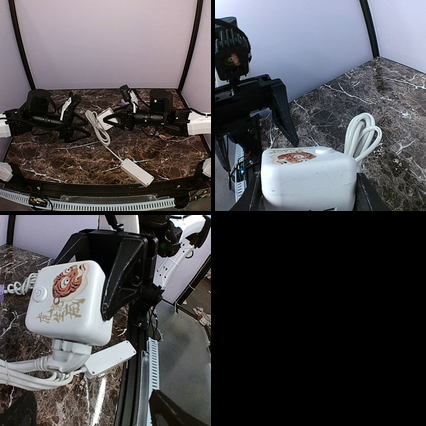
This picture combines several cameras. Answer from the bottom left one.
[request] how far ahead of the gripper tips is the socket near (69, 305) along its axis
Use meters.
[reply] 0.03 m
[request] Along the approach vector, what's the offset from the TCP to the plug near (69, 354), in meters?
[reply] 0.03 m
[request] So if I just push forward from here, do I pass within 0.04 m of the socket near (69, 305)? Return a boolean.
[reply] false
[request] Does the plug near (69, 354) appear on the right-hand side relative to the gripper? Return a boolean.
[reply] false
